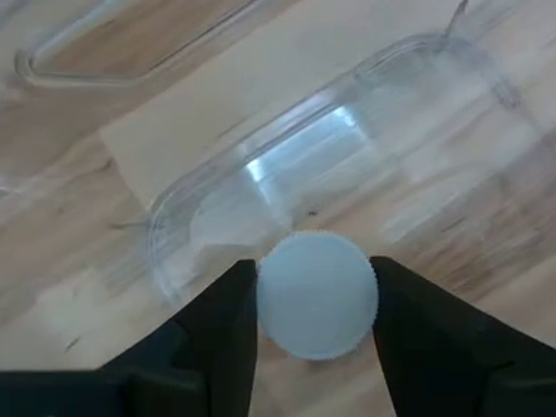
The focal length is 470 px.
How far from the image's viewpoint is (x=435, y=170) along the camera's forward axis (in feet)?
0.548

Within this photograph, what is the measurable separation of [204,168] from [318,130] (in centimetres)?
4.4

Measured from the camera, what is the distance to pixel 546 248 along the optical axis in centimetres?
16.3

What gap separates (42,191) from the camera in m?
0.180

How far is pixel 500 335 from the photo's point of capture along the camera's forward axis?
6.8 centimetres

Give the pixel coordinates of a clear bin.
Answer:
(483,71)

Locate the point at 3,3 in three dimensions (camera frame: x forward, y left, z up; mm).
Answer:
(183, 111, 83)

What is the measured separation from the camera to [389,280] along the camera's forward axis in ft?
0.301

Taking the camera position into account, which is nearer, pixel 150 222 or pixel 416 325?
pixel 416 325

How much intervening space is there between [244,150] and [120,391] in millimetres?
142

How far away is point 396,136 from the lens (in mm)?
168

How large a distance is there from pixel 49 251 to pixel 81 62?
7.5 cm

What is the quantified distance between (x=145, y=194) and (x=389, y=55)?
0.341ft

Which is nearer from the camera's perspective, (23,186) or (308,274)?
(308,274)

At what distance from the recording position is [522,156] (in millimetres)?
164

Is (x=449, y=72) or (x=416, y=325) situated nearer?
(x=416, y=325)

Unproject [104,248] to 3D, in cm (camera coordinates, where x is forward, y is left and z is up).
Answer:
(17.8, 6.6, -1.5)

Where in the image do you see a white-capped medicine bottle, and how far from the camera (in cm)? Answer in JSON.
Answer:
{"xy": [316, 295], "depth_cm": 9.2}

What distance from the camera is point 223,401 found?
0.068 m
